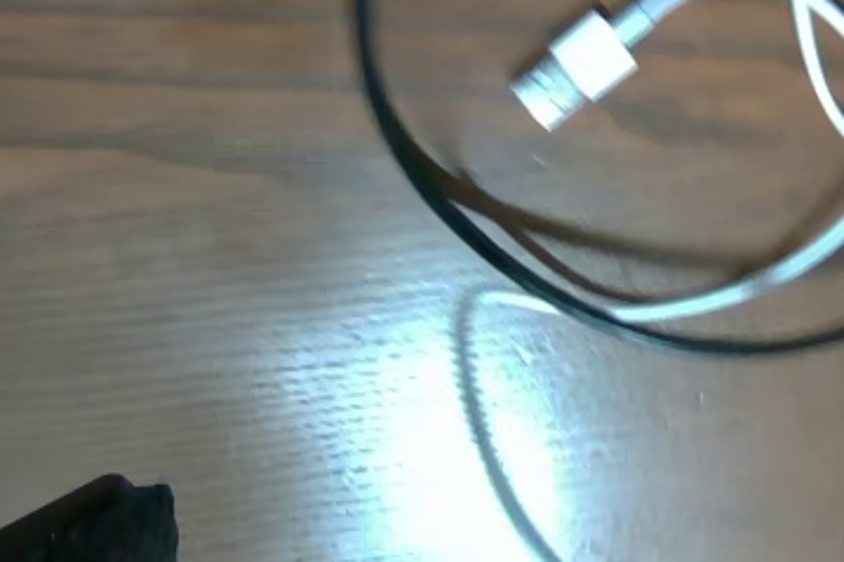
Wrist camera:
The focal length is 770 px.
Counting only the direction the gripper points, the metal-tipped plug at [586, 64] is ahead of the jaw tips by 10.8 cm.
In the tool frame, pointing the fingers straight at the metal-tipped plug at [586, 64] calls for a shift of 1.6 cm right and 3.3 cm up.
